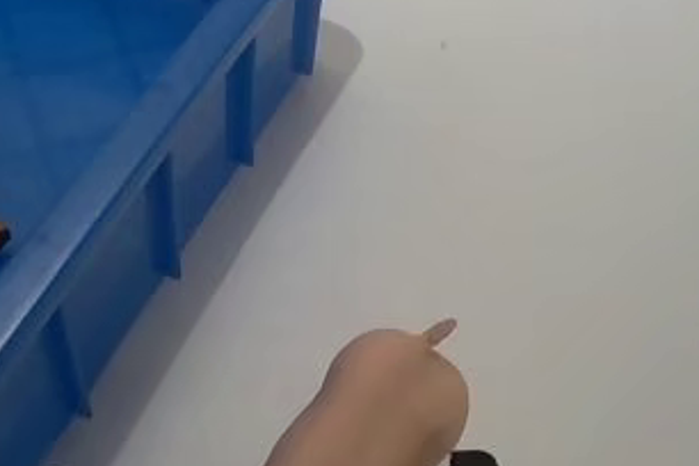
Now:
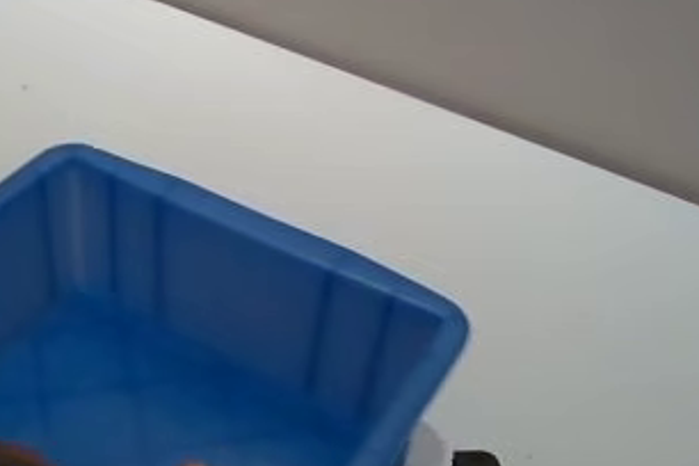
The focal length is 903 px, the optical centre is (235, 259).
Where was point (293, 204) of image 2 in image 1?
out of view
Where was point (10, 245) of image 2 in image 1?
out of view
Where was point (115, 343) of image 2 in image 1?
out of view
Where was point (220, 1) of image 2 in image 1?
out of view
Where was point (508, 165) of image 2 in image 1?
out of view
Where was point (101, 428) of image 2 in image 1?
out of view
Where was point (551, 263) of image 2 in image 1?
out of view
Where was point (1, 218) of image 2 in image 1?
out of view
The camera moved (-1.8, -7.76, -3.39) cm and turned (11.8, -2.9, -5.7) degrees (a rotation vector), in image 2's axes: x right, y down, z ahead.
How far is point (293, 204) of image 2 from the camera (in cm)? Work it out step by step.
Match in image 1: out of view, so can't triangulate
Estimated depth ≈ 46.3 cm
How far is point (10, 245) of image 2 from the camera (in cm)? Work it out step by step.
Match in image 1: out of view, so can't triangulate
Estimated depth ≈ 35.0 cm
